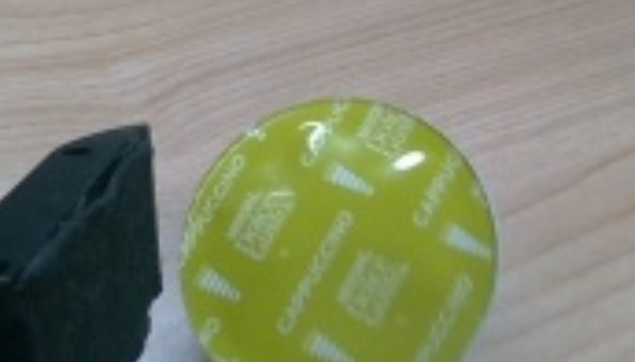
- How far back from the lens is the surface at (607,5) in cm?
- 22.2 centimeters
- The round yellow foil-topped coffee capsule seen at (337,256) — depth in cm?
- 12.4 centimeters
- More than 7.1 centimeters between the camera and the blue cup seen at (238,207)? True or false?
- I'd need a view that shows the blue cup, and this one doesn't.
